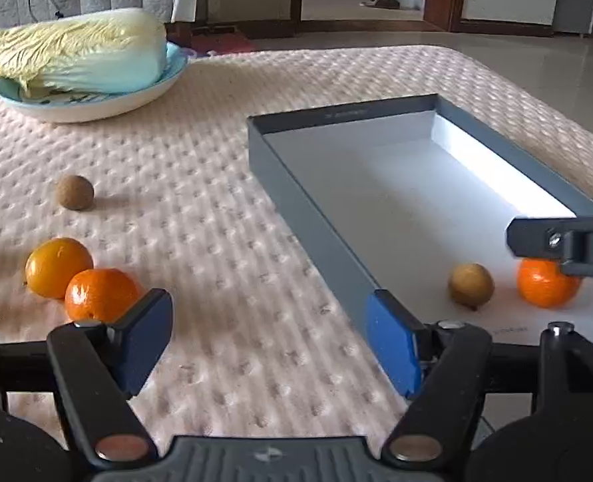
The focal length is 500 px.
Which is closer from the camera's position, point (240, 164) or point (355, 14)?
point (240, 164)

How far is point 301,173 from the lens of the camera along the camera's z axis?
35.3 cm

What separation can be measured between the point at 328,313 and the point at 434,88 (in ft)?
1.202

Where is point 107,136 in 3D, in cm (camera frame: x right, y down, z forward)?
(-16.3, -8.8, 40.0)

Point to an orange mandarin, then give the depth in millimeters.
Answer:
(102,295), 216 millimeters

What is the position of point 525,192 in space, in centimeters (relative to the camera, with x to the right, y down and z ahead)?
(16.5, -3.1, 32.9)

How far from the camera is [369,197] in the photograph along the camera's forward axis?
34.0 centimetres

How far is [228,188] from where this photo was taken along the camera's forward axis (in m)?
0.347

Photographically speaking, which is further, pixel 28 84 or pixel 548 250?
pixel 28 84

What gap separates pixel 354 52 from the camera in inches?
23.98

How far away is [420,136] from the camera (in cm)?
41.1

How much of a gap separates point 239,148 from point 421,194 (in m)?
0.149

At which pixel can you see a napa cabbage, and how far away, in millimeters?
(78,52), 407 millimeters

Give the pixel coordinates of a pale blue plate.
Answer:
(86, 106)

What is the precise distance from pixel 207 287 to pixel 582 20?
11.966 ft

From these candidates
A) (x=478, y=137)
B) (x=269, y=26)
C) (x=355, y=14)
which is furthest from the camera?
(x=355, y=14)

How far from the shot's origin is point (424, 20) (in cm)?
267.0

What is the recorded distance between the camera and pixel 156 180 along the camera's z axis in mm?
350

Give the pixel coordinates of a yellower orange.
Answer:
(58, 266)

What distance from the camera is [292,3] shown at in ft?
6.970

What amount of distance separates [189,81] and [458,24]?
248.7 cm

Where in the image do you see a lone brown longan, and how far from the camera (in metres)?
(73, 192), 0.306 metres
